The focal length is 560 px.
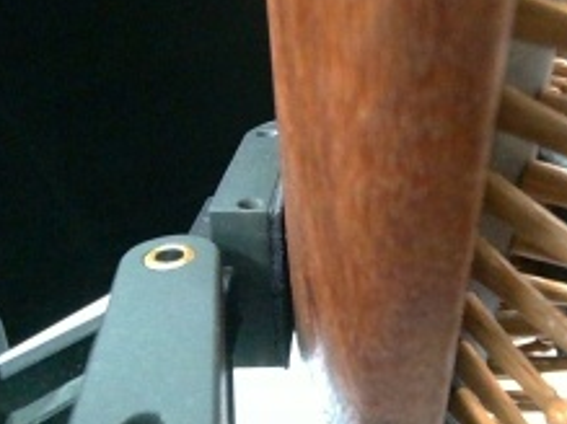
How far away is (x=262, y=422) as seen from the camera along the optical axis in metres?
0.378

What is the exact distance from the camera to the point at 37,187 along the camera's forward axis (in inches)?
48.09

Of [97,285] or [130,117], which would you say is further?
[97,285]

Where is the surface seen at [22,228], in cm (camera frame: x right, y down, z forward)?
(-52.5, 3.1, 123.8)

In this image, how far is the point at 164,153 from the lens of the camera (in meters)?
1.313

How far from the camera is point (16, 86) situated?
1.124 m

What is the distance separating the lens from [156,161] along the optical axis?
1.312m

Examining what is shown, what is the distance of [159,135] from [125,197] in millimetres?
158

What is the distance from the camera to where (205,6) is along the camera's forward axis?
1214 millimetres

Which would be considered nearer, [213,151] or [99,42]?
[99,42]

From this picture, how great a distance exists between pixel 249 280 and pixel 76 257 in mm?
1312

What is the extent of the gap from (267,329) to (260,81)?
1299 mm

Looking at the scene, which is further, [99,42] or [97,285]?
[97,285]

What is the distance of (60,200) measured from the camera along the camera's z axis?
1.253 metres

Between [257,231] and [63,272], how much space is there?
1331 millimetres

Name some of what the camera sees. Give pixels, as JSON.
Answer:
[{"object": "brush", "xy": [402, 125]}]

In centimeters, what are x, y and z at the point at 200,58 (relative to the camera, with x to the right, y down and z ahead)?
(-17.8, -34.0, 125.6)

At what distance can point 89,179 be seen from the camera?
1261 millimetres
